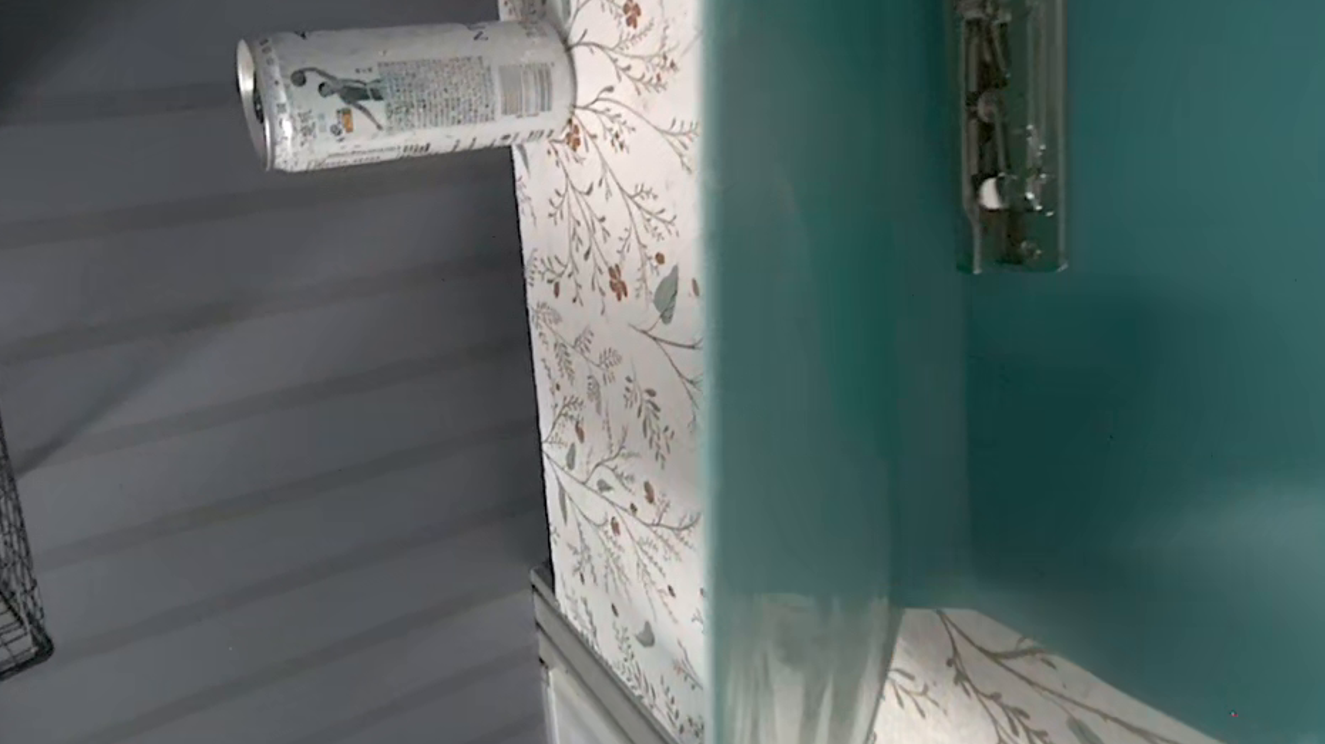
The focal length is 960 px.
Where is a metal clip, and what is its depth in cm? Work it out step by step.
Location: (1011, 63)
Endpoints: (953, 61), (1066, 60)
Size in the image = sqrt((1066 - 953)^2 + (61 - 60)^2) = 113 px
True size: about 2.9 cm
Distance from the camera = focal length * true size / size in the image = 960 * 2.9 / 113 = 24.6 cm
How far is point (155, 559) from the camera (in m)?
0.560
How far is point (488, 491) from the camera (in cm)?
66.7
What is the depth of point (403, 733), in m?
0.677
